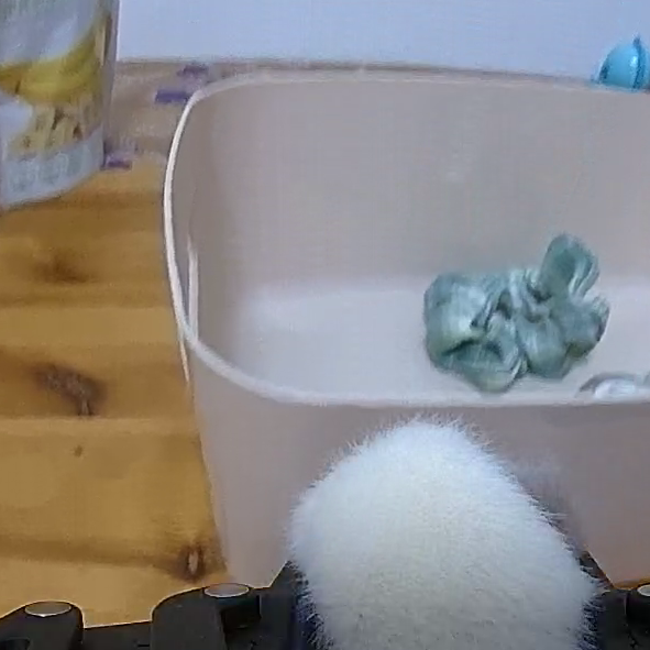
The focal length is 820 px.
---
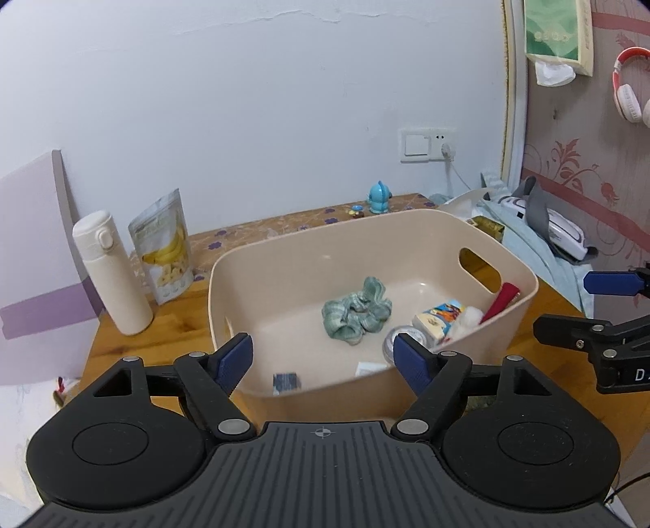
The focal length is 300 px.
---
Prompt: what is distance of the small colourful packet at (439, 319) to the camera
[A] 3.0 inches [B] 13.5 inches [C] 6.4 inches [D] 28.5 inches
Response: B

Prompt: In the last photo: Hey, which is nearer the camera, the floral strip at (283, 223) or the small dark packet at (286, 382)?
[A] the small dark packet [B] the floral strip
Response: A

